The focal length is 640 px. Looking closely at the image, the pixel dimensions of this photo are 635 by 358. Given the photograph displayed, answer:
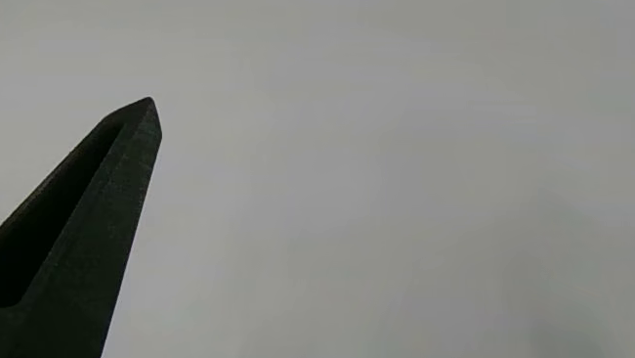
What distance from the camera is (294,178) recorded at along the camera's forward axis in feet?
0.972

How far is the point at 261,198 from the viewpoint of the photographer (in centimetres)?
28.8

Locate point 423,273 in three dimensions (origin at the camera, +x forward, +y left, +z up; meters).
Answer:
(0.258, -0.043, -0.038)

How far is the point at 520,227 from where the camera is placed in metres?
0.272

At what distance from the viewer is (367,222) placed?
277 millimetres

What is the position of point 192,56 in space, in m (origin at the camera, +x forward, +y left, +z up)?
(0.364, 0.070, 0.070)

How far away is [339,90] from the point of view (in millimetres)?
340

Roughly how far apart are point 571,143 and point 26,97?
0.927 ft

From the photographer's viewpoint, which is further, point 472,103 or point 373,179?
point 472,103

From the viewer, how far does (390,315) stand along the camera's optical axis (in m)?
0.245

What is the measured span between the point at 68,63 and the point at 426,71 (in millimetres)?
201

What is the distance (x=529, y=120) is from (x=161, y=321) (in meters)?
0.200

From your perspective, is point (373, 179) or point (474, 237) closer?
point (474, 237)

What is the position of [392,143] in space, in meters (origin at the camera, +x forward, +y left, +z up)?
(0.310, -0.037, 0.018)

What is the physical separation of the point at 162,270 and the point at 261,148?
78mm

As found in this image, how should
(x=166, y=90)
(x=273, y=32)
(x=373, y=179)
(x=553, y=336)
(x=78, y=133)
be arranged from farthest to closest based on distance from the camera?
(x=273, y=32)
(x=166, y=90)
(x=78, y=133)
(x=373, y=179)
(x=553, y=336)

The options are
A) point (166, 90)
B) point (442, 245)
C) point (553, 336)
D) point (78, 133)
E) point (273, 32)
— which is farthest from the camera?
point (273, 32)

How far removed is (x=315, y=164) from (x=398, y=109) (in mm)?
58

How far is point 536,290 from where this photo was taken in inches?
9.86

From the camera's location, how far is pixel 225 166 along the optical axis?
0.993 feet

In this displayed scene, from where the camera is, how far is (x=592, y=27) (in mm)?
376

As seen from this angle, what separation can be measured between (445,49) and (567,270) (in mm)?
158

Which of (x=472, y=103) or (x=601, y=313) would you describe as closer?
(x=601, y=313)
